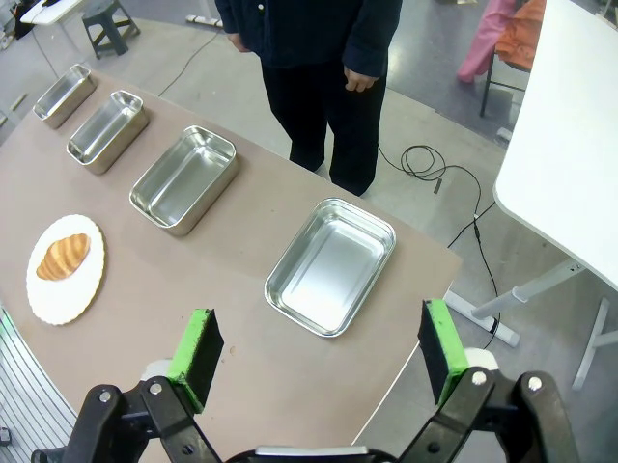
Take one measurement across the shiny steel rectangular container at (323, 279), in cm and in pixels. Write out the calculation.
Actual size ≈ 18.7 cm
Edge pixels: (296, 321), (365, 211)
Size in pixels = √((365 − 296)² + (321 − 211)²) = 130 px
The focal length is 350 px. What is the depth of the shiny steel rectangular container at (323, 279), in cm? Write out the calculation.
Distance from the camera = focal length × actual size / size in pixels = 350 × 18.7 / 130 = 50.3 cm
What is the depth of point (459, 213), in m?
1.524
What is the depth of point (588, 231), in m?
0.527
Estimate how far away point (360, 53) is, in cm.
68.3
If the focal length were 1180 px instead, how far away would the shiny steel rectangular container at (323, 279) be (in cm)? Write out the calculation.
Distance from the camera = focal length × actual size / size in pixels = 1180 × 18.7 / 130 = 169.7 cm
